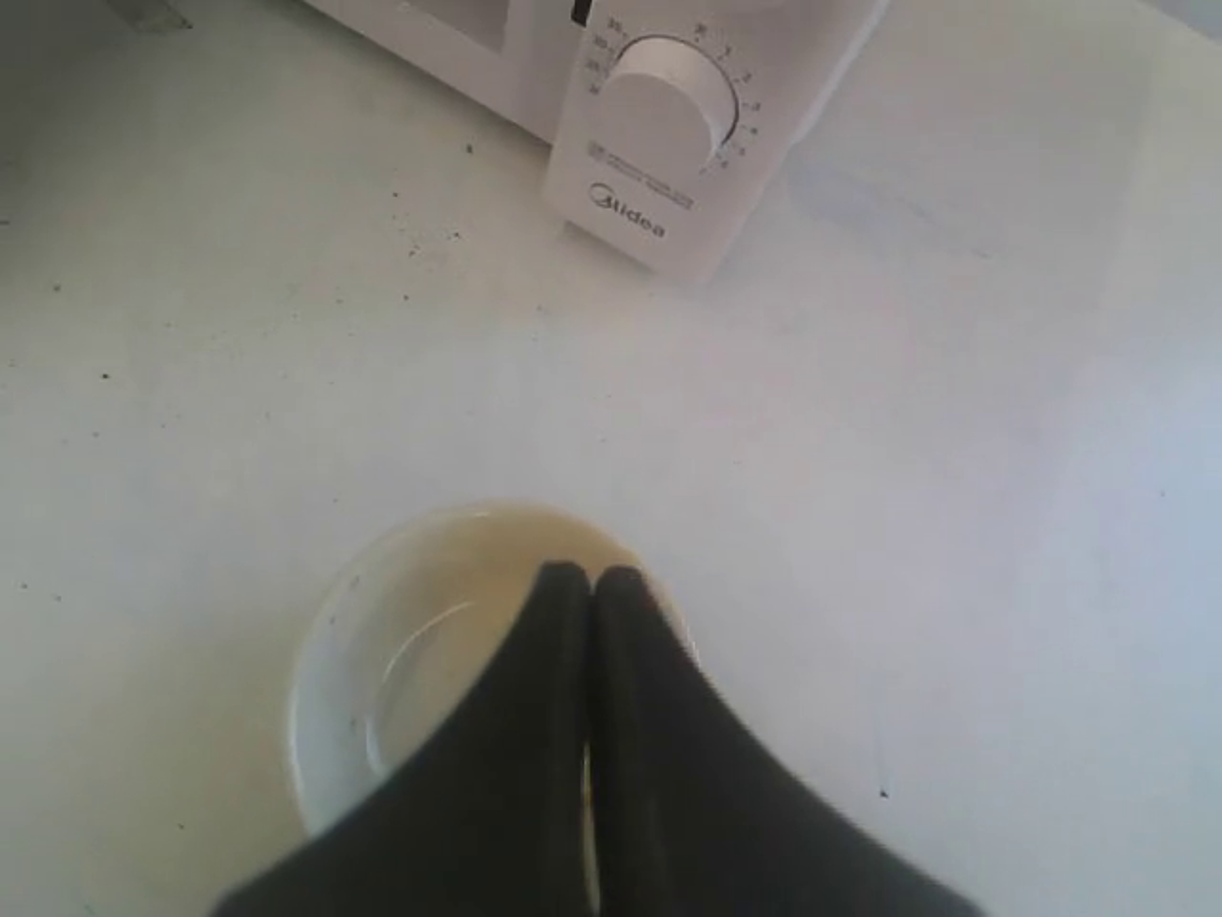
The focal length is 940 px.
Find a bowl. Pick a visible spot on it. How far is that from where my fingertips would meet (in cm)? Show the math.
Where the fingertips would meet: at (604, 666), depth: about 12.0 cm
Bowl: at (401, 667), depth: about 33.5 cm
Ahead = object depth - fingertip depth = 33.5 - 12.0 = 21.5 cm
Right of the fingertips: about -7.3 cm
Down from the fingertips: about 5.7 cm
Distance = sqrt(ahead^2 + right^2 + down^2) = sqrt(21.5^2 + (-7.3)^2 + 5.7^2) = 23.4 cm
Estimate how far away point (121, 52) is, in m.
0.448
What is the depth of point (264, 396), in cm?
37.4
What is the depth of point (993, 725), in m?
0.362
